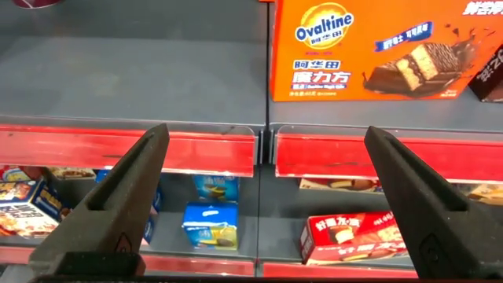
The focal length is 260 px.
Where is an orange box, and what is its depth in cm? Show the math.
Location: (365, 49)
Opposite edges: (273, 50), (494, 50)
Size in pixels = 494 - 273 = 221 px
Actual size ~ 18.4 cm
Depth = focal length * actual size / size in pixels = 260 * 18.4 / 221 = 21.6 cm
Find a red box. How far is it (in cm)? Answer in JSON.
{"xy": [343, 238], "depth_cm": 48.8}
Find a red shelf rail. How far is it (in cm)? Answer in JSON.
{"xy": [217, 153], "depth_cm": 23.6}
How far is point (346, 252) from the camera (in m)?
0.512
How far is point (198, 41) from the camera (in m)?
0.320
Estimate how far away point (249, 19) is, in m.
0.356
